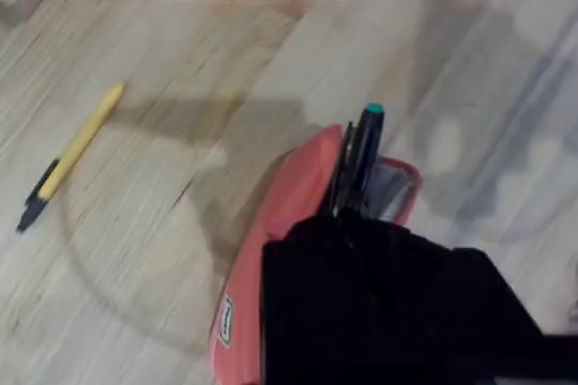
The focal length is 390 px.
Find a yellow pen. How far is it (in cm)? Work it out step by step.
Location: (70, 159)
Edge pixels: (16, 229), (119, 84)
Apparent size = sqrt((119 - 16)^2 + (229 - 84)^2) = 178 px
Physical size ≈ 14.7 cm
Depth = focal length * physical size / apparent size = 390 * 14.7 / 178 = 32.2 cm
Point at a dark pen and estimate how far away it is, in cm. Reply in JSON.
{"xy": [363, 151], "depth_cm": 18.8}
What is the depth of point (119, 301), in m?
0.34
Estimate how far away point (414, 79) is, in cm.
36.5
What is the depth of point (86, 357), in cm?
33.6
